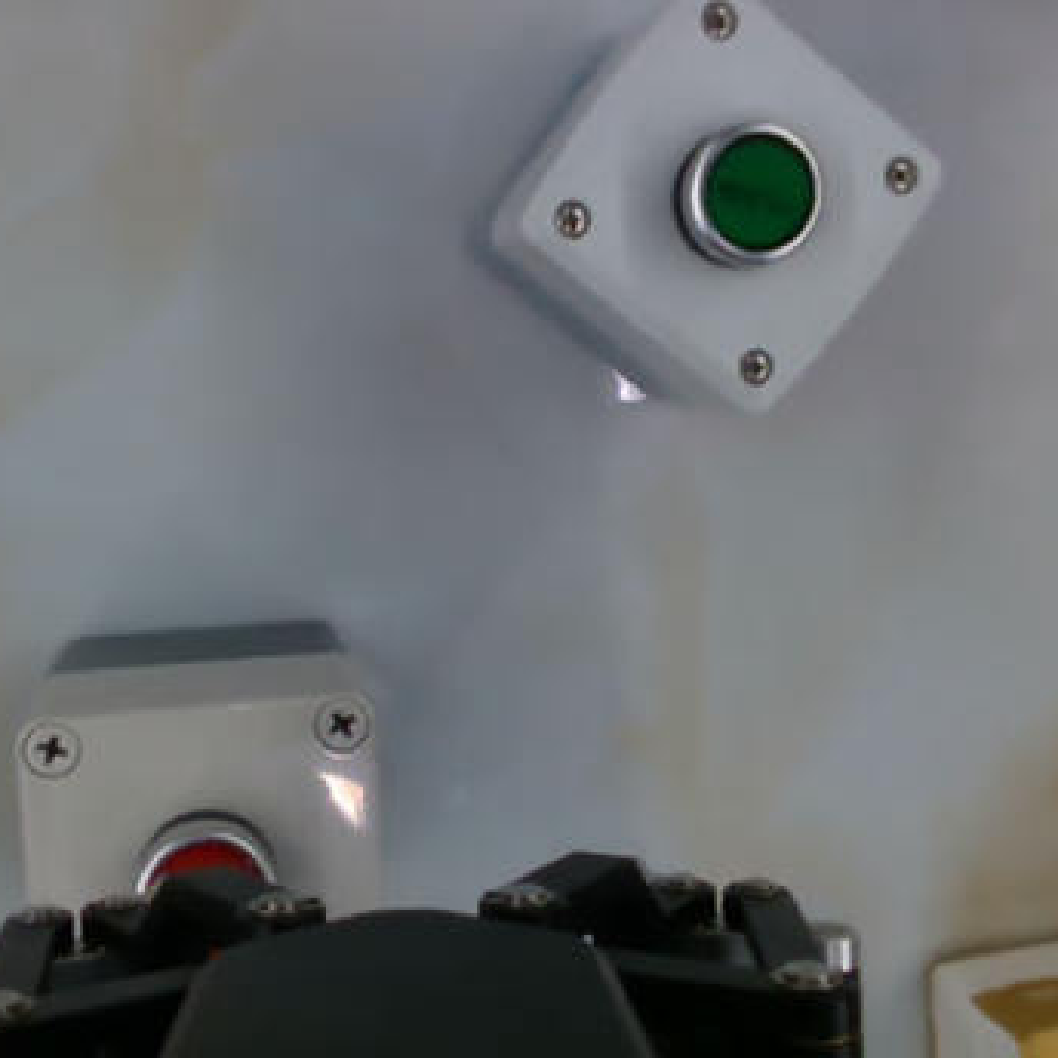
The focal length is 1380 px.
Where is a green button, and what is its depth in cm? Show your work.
Position in the image: (758, 195)
Edges: (735, 245), (786, 143)
Apparent size = √((786 − 735)² + (245 − 143)²) = 114 px
Physical size ≈ 2.3 cm
Distance = focal length × physical size ÷ apparent size = 1380 × 2.3 ÷ 114 = 27.8 cm
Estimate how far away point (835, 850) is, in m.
0.408
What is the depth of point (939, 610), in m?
0.403
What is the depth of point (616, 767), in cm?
39.6
